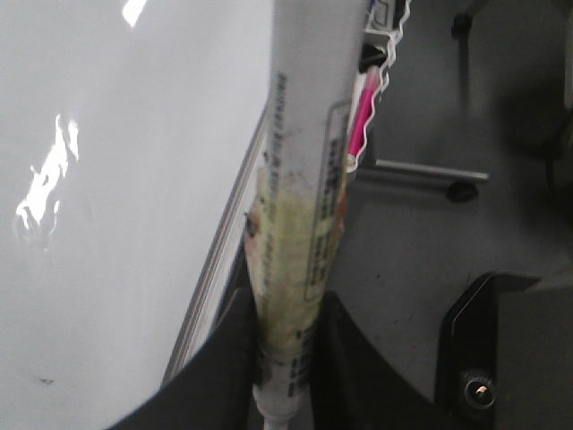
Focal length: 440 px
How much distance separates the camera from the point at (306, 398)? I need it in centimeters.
11.0 cm
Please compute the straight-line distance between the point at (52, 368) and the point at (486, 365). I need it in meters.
0.824 m
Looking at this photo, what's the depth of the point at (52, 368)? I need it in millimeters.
218 mm
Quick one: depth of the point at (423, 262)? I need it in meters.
1.154 m
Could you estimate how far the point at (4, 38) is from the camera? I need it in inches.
8.7 in
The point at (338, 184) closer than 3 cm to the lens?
no
